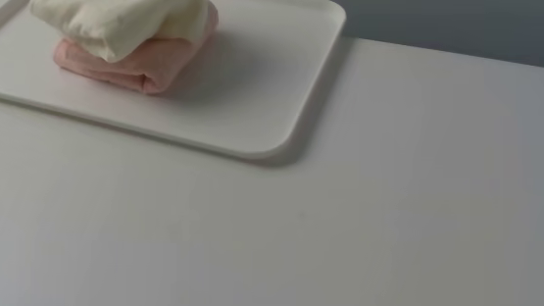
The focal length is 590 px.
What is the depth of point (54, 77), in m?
0.608
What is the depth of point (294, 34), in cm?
64.4
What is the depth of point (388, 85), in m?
0.584
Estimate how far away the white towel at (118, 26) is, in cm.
56.3
